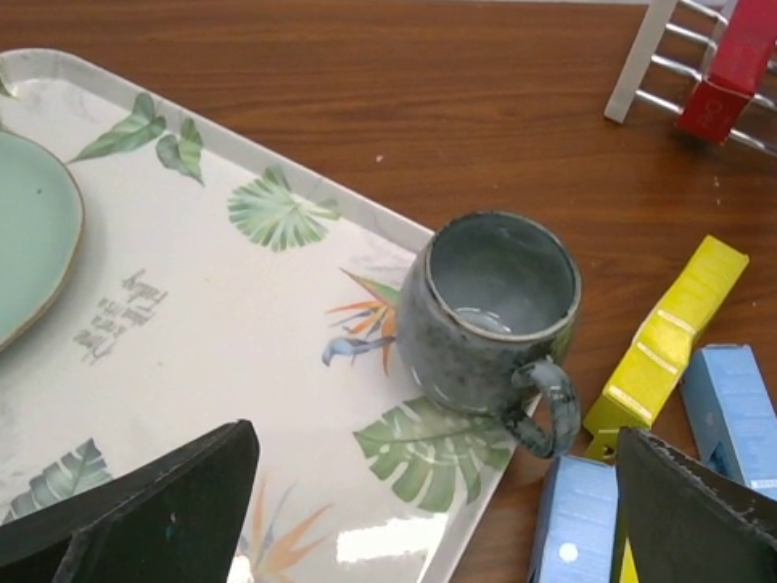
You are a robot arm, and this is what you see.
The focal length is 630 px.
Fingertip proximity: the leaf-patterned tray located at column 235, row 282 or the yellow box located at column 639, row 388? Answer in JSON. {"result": "yellow box"}
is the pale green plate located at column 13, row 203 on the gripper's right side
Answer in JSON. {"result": false}
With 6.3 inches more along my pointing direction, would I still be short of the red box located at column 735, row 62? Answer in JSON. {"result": true}
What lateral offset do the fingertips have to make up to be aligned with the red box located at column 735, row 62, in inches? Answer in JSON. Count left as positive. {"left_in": -8.2}
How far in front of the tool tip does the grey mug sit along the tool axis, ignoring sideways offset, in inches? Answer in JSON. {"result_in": 7.4}
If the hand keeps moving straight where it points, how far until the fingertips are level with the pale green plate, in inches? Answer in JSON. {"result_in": 9.1}
